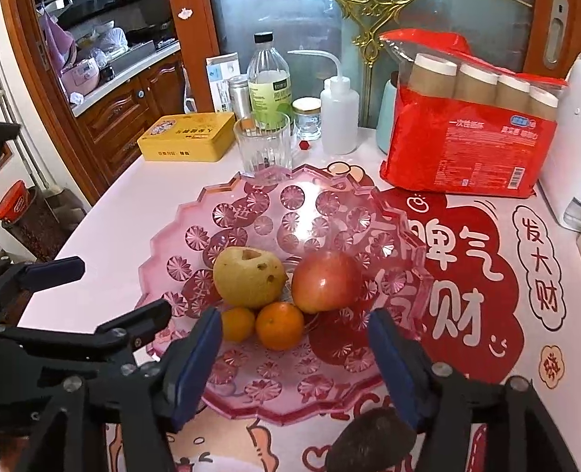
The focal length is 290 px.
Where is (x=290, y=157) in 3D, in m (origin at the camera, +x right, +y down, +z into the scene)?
(0.001, -0.126, 0.449)

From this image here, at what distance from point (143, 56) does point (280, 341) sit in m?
1.648

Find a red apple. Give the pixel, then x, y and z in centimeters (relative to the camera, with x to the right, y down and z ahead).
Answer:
(325, 281), at (3.1, 4.0, 24.7)

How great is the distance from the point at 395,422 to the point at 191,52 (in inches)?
26.85

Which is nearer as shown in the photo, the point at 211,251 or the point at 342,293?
the point at 342,293

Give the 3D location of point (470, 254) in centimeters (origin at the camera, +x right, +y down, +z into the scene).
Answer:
(23.3, 2.4, 31.6)

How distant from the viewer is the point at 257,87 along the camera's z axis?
425 mm

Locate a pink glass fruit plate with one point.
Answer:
[285,402]

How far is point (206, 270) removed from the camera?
0.307m

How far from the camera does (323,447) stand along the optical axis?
0.664ft

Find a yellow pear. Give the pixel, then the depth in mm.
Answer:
[248,276], 256 mm

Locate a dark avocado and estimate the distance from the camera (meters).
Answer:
(371, 446), 0.163 meters

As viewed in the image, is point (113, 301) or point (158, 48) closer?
point (113, 301)

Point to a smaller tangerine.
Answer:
(238,324)

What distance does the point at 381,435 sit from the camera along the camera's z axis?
16.7 centimetres

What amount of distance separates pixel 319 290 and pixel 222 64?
0.481 m

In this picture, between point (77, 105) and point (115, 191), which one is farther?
point (77, 105)

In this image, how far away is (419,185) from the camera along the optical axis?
1.233 feet

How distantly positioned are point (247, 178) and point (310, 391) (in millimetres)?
247

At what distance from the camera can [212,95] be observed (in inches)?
20.41

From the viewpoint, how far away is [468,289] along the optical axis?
11.29 inches

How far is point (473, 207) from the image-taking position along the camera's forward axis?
0.368 meters
